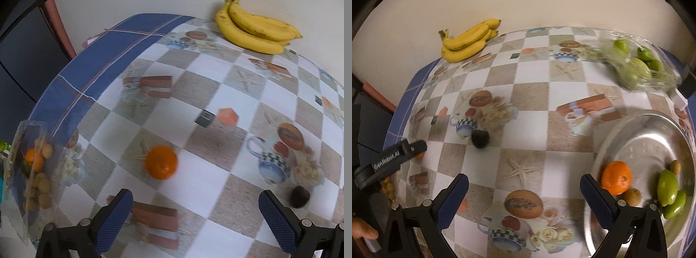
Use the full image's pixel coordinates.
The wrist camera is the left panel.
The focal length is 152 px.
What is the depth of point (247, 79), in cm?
23.0
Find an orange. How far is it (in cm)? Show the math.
Location: (161, 161)
Edges: (148, 150), (173, 175)
Apparent span = sqrt((173 - 148)^2 + (175 - 150)^2) = 35 px
True span: about 3.7 cm
Distance from the camera = focal length * true span / apparent span = 152 * 3.7 / 35 = 16.1 cm
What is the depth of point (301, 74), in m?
0.248
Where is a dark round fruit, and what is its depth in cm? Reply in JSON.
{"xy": [300, 196], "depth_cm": 14.5}
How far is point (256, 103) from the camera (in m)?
0.212
